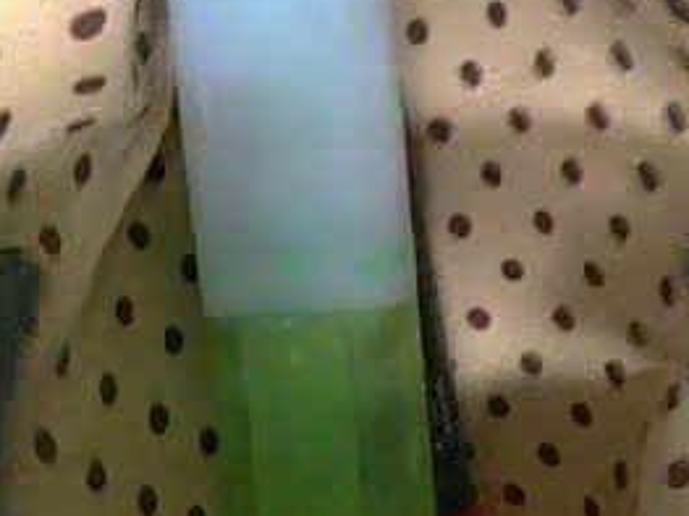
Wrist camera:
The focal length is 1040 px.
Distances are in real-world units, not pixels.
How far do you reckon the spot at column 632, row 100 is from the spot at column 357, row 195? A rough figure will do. 4 centimetres
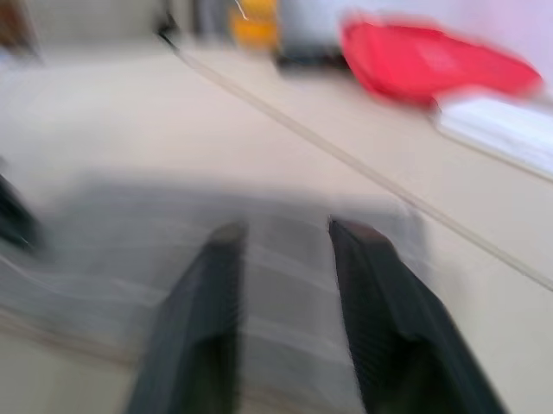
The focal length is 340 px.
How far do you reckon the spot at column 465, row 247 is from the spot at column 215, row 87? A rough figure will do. 36 centimetres
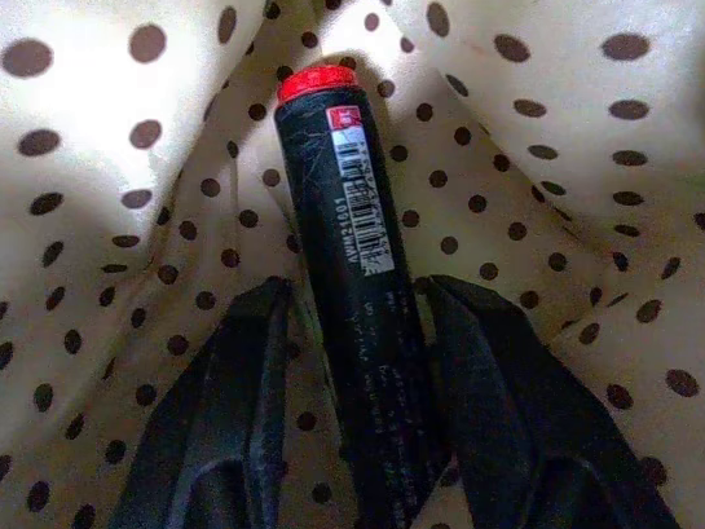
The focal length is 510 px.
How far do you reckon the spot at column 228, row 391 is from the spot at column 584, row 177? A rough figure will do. 7 centimetres
